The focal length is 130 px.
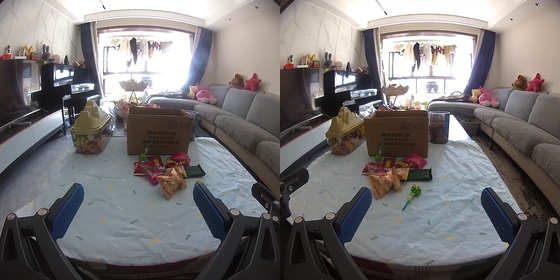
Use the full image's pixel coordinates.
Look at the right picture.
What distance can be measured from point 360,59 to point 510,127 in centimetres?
338.9

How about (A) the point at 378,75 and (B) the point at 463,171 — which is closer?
(B) the point at 463,171

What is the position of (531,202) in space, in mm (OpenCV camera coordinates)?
(802, 441, 623)

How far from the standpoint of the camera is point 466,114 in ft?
6.630

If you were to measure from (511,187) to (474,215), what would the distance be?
2.818ft

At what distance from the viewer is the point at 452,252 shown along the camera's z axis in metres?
0.162

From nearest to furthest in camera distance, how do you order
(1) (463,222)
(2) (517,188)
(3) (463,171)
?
(1) (463,222) < (3) (463,171) < (2) (517,188)

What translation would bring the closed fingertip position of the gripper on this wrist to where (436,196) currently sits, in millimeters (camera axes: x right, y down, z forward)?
(32, 94, 175)

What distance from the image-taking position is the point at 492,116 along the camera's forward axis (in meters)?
1.406

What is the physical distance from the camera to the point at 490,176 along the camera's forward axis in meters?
0.362

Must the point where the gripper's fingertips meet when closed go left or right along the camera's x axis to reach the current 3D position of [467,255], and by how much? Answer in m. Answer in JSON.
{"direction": "right", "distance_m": 0.072}

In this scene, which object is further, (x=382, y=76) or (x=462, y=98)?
(x=382, y=76)

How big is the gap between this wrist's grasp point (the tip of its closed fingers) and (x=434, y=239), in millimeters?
153

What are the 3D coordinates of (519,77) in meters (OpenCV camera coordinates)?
(1.668, -1.113, 1.621)

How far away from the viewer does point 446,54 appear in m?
3.052

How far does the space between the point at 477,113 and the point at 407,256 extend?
193.7 centimetres

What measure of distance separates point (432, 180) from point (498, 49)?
3.434 meters

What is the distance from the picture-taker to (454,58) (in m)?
3.140

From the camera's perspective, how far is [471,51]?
275.3 centimetres

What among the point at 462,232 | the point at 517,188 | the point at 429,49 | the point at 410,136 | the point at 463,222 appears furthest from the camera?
the point at 429,49

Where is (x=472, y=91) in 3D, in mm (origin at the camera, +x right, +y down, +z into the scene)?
(1099, -1044, 2554)

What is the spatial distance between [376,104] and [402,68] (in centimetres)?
227.4

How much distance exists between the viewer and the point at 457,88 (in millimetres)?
3922

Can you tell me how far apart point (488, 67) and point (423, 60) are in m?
1.675

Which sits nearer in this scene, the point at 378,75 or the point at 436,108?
the point at 436,108

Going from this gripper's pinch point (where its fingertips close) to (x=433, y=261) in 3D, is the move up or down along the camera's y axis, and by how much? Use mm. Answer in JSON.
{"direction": "down", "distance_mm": 154}

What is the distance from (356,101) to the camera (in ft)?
7.202
